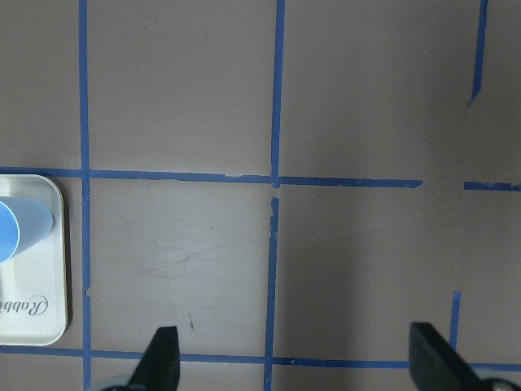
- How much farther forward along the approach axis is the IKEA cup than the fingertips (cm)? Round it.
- 26 centimeters.
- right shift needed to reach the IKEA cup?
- No.
